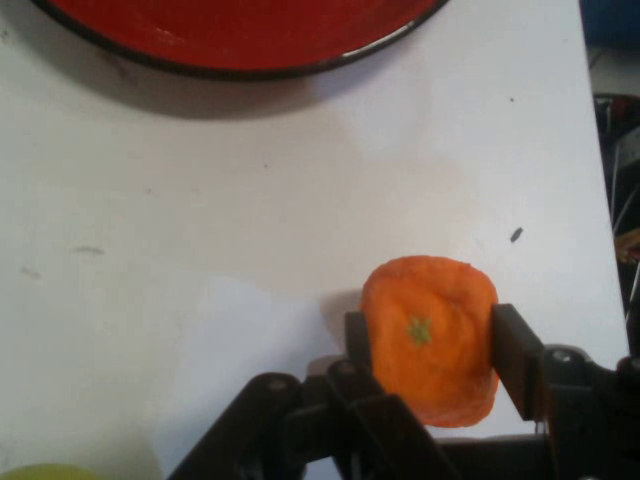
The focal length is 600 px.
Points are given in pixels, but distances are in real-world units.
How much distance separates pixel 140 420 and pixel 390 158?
0.156 meters

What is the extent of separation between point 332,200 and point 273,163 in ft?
0.103

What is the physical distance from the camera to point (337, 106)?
0.282 m

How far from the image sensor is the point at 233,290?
0.860 ft

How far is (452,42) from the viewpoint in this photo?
29.4 cm

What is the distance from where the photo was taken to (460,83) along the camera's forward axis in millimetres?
290

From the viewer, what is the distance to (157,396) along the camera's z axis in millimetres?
252

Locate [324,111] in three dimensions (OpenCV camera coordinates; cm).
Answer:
(0.2, -6.0, 28.1)

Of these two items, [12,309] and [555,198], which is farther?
[555,198]

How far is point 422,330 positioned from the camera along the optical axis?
0.179 m

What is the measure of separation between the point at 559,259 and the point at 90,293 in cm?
20.7

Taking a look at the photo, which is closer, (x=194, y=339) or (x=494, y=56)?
(x=194, y=339)

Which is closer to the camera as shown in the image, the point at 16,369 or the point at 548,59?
the point at 16,369

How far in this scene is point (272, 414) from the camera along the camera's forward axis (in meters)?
0.120

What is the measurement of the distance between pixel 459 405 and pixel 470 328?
0.022 m

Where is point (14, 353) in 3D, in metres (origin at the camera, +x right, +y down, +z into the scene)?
(-0.125, 0.046, 0.250)

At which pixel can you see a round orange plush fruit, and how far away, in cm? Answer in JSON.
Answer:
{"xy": [430, 341], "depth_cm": 17.8}

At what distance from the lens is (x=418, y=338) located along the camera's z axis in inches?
7.03
